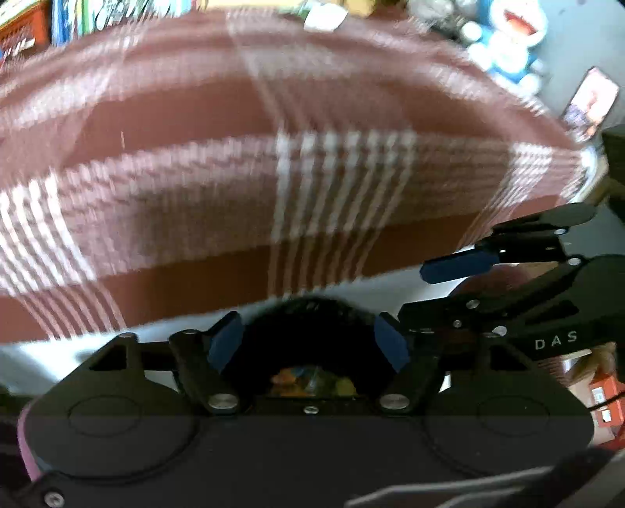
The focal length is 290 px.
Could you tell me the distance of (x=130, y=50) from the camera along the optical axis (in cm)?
22.4

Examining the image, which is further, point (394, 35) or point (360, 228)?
point (394, 35)

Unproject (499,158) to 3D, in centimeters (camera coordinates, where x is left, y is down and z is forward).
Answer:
(-16.0, -7.4, 20.1)

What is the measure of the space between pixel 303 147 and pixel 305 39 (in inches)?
8.98

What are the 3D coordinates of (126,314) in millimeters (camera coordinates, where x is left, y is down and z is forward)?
(144, 54, 190)

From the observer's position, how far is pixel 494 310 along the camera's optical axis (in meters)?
0.120

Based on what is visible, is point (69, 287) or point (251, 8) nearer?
point (69, 287)

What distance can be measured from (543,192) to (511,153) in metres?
0.129

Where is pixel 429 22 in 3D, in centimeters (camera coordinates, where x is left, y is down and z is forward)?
(-27.7, -52.3, 48.8)

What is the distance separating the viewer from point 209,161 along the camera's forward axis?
0.437ft

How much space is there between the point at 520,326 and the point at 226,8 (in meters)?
0.674

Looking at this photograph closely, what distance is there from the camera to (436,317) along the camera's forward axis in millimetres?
142

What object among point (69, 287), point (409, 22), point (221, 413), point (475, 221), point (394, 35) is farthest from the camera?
point (409, 22)

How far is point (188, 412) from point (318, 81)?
8.32 inches

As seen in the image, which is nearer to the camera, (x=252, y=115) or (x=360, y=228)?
(x=252, y=115)

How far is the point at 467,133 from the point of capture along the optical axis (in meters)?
0.185

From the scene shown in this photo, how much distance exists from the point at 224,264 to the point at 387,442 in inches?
6.44

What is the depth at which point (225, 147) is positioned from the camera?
13.4cm

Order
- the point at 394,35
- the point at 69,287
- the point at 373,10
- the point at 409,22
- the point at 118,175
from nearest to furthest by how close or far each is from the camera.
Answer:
the point at 118,175 < the point at 69,287 < the point at 394,35 < the point at 409,22 < the point at 373,10

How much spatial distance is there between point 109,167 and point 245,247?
99 mm

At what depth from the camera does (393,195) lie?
190 mm

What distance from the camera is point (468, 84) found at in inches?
11.07

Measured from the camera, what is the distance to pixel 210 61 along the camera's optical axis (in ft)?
0.660
